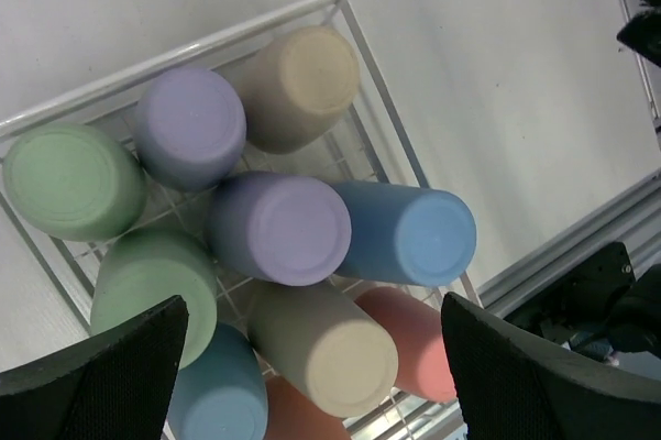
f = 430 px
Prompt: Does the blue cup at pixel (217, 416) need moving right or left to be centred horizontally in the frame?
1: left 2: right
Response: 2

Prompt: Express, in the camera's frame, the shift needed to bring the purple cup at pixel (278, 227) to the location of the green cup at pixel (73, 180): left/right, up/down, forward/back.
1: left: 10.3 centimetres; down: 2.3 centimetres; back: 1.5 centimetres 2: right: 10.3 centimetres; down: 2.3 centimetres; back: 1.5 centimetres 3: right: 10.3 centimetres; up: 2.3 centimetres; back: 1.5 centimetres 4: left: 10.3 centimetres; up: 2.3 centimetres; back: 1.5 centimetres
Response: 4

Prompt: Relative to the green cup at pixel (73, 180), tell me if the beige cup at pixel (317, 339) is right or left in the image.
1: right 2: left
Response: 1

Prompt: in the photo, does the blue cup at pixel (217, 416) have to go down or up to get to the beige cup at pixel (317, 339)?
1: down 2: up
Response: 2

